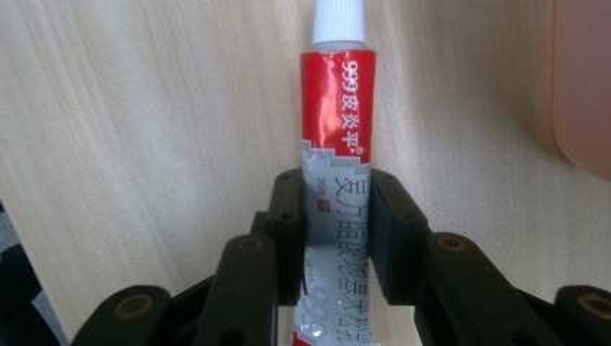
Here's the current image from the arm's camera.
| lens-to-ointment tube near column 336, row 130 distance (meters) | 0.076 |
| closer one (the spot at pixel column 362, row 101, the spot at pixel column 568, row 199) | spot at pixel column 362, row 101 |
| the ointment tube near column 336, row 130 ↔ the spot at pixel column 216, row 153 distance (meters) | 0.054 |
